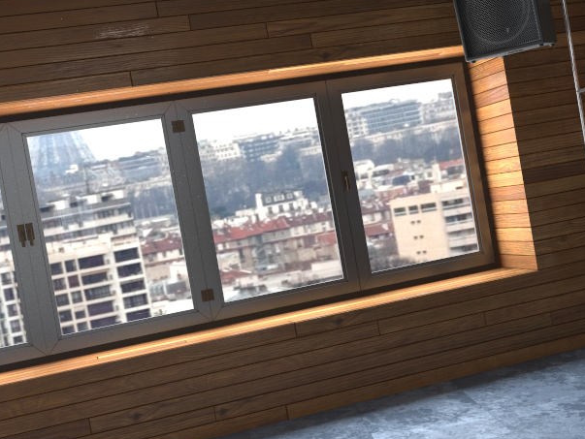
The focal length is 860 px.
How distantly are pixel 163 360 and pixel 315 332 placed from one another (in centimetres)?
86

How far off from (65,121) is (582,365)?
3.28 metres

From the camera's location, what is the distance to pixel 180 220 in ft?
16.9

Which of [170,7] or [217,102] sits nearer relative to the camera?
[170,7]

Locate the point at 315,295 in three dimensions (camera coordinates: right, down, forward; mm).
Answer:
(145, 470, 5348)

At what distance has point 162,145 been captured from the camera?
514 centimetres

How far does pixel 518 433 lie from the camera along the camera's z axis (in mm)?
3881

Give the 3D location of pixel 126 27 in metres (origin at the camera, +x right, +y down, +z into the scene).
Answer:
(-0.89, -1.03, 4.63)

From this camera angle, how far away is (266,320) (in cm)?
511

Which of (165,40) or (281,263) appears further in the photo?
(281,263)

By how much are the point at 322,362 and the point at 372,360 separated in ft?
0.98

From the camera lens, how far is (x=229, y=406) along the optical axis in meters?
4.74

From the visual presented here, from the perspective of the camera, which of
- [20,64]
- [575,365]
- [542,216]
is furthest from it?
[542,216]

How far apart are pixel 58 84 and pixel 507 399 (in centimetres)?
287

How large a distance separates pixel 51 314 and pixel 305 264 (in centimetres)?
153

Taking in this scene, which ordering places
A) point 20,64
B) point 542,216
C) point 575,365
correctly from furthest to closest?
point 542,216, point 575,365, point 20,64

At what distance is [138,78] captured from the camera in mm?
4639

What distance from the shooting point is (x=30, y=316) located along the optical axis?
4.91 m

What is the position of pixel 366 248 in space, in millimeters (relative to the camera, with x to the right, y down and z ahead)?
(468, 185, 5454)

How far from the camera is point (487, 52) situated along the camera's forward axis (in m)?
4.73

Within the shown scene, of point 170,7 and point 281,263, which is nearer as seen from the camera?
point 170,7

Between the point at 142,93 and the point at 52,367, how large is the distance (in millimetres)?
1604

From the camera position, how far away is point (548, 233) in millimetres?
5276
